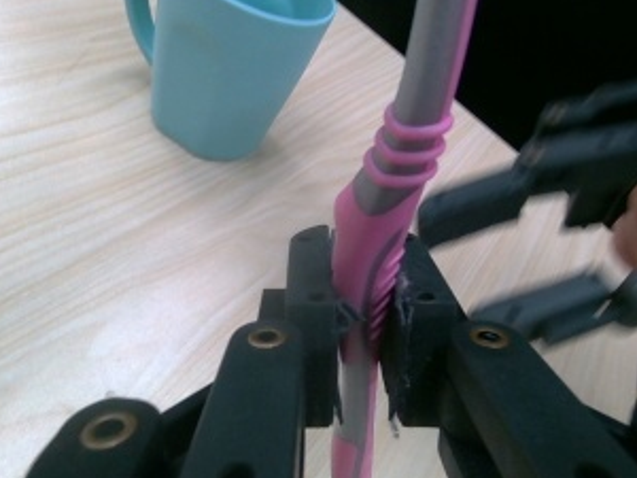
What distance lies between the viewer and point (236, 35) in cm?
21.0

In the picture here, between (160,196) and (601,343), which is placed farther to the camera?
(601,343)

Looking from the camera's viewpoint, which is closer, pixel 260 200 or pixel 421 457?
pixel 421 457

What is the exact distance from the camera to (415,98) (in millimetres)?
61

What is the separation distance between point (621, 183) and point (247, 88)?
6.79 inches

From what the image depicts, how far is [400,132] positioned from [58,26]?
0.312 metres

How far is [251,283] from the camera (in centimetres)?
24.0

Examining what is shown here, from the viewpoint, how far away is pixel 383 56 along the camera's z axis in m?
0.456

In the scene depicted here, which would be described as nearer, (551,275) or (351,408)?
(351,408)

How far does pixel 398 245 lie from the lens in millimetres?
76

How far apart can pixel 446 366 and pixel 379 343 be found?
1.7 cm

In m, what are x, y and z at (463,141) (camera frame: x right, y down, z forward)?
(0.133, -0.090, 0.425)

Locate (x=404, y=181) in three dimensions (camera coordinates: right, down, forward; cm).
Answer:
(1.2, -0.8, 6.7)

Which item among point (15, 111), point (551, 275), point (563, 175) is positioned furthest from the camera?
point (551, 275)

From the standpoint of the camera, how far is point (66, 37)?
11.29 inches

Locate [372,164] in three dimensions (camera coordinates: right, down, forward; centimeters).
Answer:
(0.8, -1.1, 6.8)

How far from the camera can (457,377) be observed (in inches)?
2.72

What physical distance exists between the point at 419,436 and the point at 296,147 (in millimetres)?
196

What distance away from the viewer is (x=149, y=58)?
10.78 inches

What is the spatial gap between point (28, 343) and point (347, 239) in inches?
6.46

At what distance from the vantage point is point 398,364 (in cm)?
7.9

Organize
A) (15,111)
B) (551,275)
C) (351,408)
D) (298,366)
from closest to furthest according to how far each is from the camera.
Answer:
(298,366) → (351,408) → (15,111) → (551,275)

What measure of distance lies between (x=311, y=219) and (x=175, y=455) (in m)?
0.230
